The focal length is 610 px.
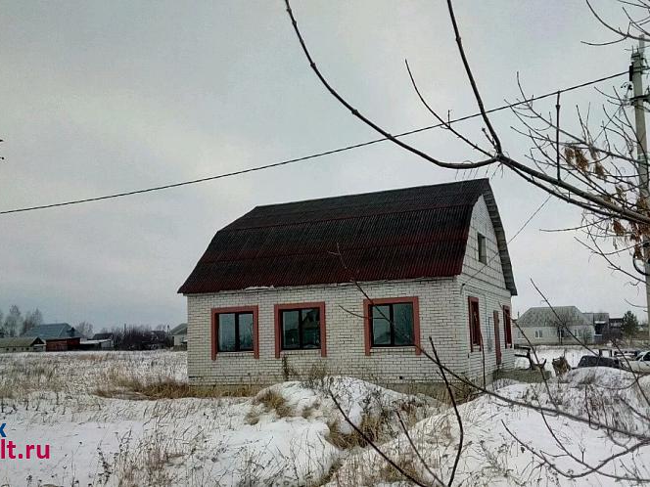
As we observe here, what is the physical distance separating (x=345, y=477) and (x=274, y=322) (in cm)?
1029

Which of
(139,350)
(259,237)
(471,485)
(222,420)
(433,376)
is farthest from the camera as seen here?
(139,350)

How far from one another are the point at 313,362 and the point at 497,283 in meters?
7.80

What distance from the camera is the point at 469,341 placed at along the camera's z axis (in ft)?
52.9

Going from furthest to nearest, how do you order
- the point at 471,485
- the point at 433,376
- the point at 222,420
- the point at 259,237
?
the point at 259,237 > the point at 433,376 > the point at 222,420 > the point at 471,485

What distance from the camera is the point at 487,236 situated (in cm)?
1948

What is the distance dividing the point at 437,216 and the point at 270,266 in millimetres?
4999

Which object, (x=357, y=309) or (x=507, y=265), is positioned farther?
(x=507, y=265)

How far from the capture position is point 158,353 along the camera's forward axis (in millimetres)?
55033

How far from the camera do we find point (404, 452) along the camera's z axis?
295 inches

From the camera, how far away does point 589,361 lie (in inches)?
796

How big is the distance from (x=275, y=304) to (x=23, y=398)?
7.00 m

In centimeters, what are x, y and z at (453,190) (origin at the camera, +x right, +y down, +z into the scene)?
(398, -165, 1911)

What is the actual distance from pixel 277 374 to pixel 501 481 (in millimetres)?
10697

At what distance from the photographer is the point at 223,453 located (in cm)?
799

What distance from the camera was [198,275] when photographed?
18827 mm

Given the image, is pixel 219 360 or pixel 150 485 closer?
pixel 150 485

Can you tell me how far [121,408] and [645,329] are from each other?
9380 millimetres

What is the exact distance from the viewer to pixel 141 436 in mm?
8991

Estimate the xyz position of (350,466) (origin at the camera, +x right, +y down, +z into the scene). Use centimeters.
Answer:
(31, 266, 731)

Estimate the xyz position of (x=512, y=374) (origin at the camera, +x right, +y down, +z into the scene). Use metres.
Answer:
(5.67, 3.96, 18.76)

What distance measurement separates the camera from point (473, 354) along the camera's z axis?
16.5 meters

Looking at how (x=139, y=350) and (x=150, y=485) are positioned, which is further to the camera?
(x=139, y=350)
